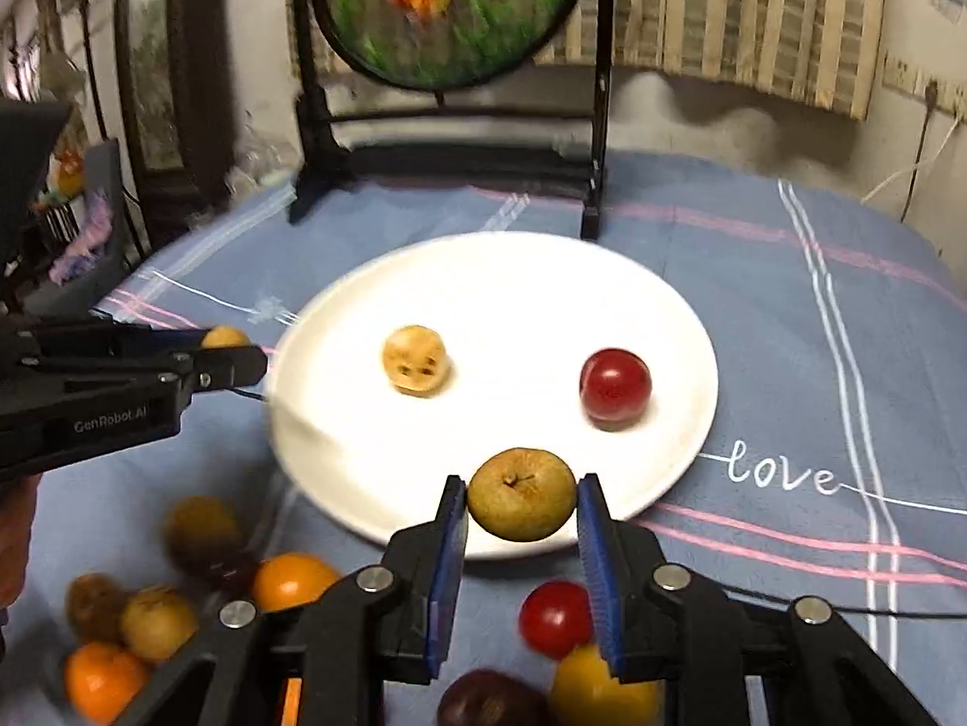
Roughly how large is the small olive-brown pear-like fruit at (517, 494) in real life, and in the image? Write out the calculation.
True size ~ 2.7 cm
Opposite edges: (468, 491), (576, 499)
Size in pixels = sqrt((576 - 468)**2 + (499 - 491)**2) = 108 px
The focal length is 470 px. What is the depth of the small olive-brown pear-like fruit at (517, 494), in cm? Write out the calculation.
Depth = focal length * true size / size in pixels = 470 * 2.7 / 108 = 11.8 cm
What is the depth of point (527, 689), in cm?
14.8
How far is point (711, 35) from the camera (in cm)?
70.8
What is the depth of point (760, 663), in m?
0.059
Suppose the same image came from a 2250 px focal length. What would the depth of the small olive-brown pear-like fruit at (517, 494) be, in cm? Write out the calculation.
Depth = focal length * true size / size in pixels = 2250 * 2.7 / 108 = 56.2 cm
